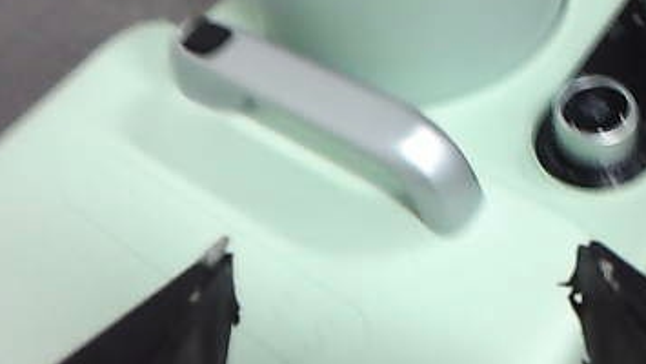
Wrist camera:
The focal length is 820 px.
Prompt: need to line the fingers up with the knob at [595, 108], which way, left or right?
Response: Right

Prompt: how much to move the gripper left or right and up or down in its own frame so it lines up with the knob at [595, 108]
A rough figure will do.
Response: 7 cm right, then 6 cm down

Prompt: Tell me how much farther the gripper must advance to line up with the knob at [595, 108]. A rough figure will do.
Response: 20 cm

